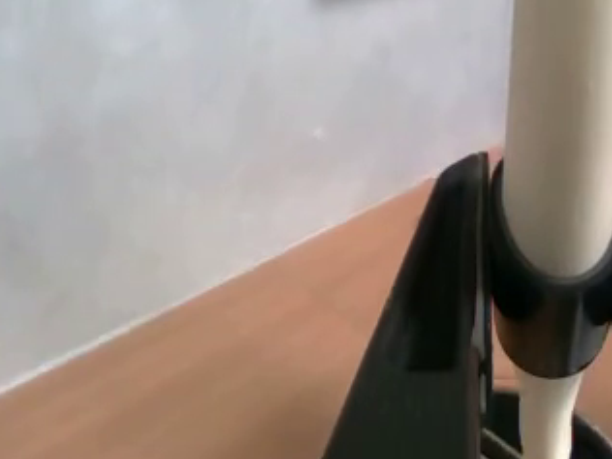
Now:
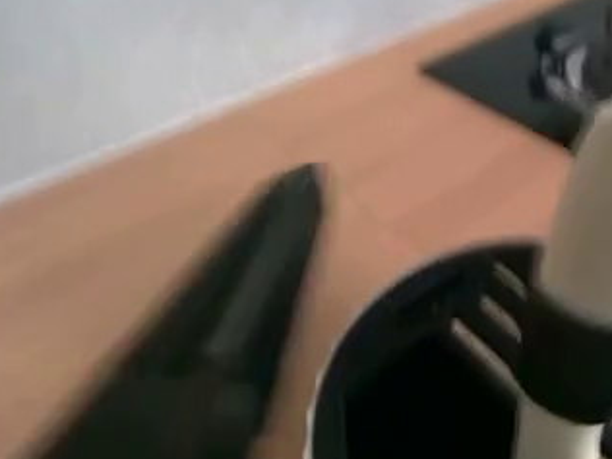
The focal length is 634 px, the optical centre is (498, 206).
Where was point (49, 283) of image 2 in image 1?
[139, 420]
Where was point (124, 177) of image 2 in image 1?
[189, 327]
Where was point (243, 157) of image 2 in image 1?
[282, 307]
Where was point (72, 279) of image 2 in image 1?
[157, 416]
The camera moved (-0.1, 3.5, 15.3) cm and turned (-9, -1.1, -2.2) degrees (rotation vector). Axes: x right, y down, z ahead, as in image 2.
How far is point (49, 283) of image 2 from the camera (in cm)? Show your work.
In image 1: (139, 420)
Lens distortion: too large to triangulate
Depth by eye ≈ 44.8 cm
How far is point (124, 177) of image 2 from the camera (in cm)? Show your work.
In image 1: (189, 327)
Lens distortion: small
Corrected for the turn = (189, 327) rotated by (9, 1.1, 2.2) degrees = (206, 214)
Shift in x = 206 - 124 = 82 px
Pixels from centre = 206 - 498 = -292 px
Depth = (focal length · move right - pixels from centre · move ahead) / shift = (634 · (-0.1) - (-292) · 15.3) / 82 = (-63.4 - (-4467.6)) / 82 = 4404.2 / 82 = 53.7 cm
